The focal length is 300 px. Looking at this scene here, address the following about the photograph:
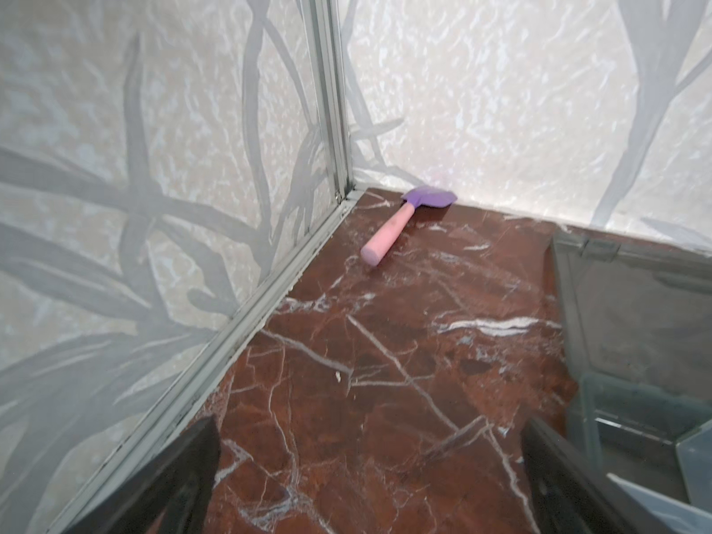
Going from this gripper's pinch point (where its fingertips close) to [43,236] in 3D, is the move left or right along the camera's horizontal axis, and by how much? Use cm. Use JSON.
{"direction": "left", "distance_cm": 21.8}

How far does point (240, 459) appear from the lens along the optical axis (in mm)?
232

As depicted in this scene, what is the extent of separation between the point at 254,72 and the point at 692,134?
0.484 metres

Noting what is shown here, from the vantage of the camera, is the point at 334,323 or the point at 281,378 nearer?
the point at 281,378

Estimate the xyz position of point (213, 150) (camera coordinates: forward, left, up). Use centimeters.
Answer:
(31.6, 14.5, 11.2)

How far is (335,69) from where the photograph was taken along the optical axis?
16.73 inches

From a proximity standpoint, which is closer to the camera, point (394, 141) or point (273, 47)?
point (273, 47)

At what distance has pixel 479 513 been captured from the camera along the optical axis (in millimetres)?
193

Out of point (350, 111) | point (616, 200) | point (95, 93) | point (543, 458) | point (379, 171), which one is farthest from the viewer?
point (379, 171)

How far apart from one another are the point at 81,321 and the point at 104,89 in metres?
0.165

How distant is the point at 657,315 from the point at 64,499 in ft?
1.819

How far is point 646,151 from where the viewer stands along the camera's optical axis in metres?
0.329

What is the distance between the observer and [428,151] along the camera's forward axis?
446mm

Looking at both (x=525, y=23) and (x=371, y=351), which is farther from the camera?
(x=525, y=23)

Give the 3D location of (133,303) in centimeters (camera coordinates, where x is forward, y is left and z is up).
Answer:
(28.1, 19.8, -3.1)

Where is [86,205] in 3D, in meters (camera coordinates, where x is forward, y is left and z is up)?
(0.234, 0.199, 0.043)

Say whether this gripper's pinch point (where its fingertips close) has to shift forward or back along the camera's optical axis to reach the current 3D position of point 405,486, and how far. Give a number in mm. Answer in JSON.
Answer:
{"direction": "forward", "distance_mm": 114}

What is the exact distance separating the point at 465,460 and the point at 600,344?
0.165m

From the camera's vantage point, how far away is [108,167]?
0.791 feet

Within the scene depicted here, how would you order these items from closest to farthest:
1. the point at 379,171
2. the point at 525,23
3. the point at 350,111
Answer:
the point at 525,23
the point at 350,111
the point at 379,171

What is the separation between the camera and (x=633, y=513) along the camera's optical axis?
58 millimetres

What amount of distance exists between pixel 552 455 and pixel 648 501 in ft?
0.470

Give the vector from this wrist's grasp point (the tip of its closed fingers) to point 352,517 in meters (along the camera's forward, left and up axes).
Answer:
(0.106, 0.007, -0.105)

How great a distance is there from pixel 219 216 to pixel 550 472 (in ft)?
1.142

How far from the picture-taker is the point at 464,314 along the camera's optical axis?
0.300 meters

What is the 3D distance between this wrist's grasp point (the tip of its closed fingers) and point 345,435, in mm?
158

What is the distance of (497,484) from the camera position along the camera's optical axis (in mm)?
202
